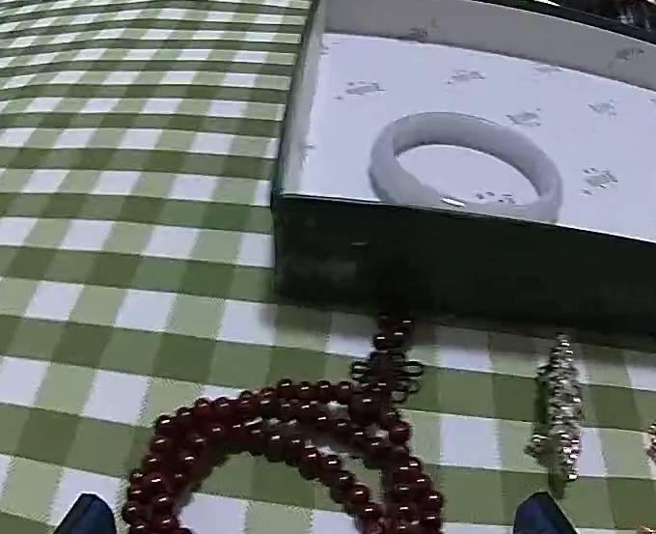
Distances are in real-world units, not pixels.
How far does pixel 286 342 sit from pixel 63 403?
59 mm

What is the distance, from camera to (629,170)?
0.765ft

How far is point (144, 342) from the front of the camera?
149mm

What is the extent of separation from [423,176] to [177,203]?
8.6cm

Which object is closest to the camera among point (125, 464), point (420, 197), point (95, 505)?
point (95, 505)

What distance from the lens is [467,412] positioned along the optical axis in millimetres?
140

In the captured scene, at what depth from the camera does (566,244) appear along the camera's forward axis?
5.50 inches

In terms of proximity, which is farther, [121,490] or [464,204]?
[464,204]

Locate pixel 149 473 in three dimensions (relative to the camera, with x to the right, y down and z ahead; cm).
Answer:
(-3.7, 4.2, 11.3)

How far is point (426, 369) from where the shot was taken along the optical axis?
5.87 inches

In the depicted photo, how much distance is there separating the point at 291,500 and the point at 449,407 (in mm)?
46

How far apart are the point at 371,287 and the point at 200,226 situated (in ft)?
0.201

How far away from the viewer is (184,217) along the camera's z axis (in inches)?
7.36

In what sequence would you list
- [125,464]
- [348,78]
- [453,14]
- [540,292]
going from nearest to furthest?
1. [125,464]
2. [540,292]
3. [348,78]
4. [453,14]

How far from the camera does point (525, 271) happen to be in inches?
5.82

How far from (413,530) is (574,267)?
78 millimetres

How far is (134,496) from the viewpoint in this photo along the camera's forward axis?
110mm

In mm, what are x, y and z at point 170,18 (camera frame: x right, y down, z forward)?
(-91, -148, 320)

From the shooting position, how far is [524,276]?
14.9 centimetres

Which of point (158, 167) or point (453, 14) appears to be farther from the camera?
point (453, 14)

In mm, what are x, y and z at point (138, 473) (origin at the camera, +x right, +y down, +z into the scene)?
(-40, 42, 114)

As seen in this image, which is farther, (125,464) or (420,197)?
(420,197)

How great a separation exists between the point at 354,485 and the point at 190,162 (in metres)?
0.135
